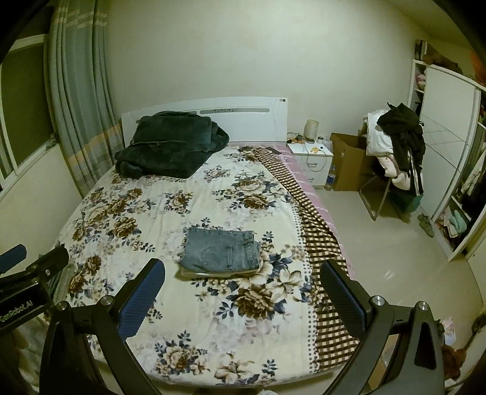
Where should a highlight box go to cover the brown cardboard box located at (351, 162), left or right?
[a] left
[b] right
b

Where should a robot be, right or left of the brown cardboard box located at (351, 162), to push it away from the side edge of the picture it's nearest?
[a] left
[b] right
b

